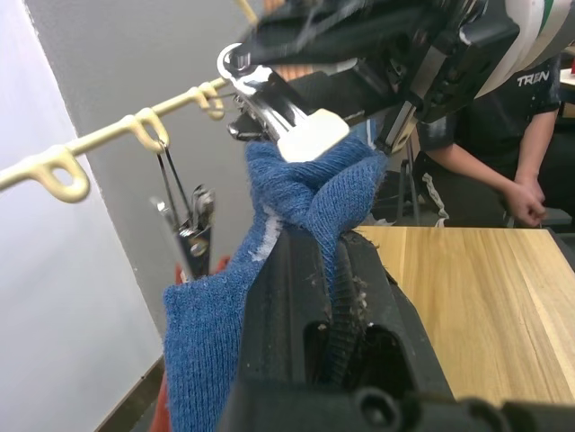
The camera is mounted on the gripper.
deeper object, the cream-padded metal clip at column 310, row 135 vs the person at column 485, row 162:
person
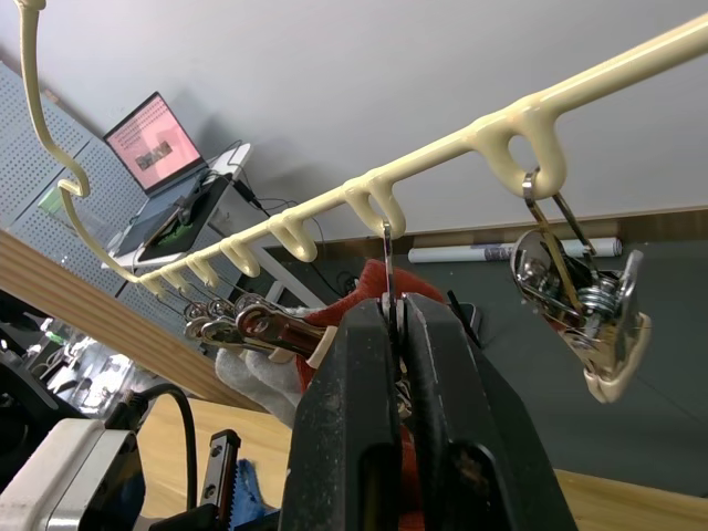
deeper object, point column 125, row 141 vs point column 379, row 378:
point column 125, row 141
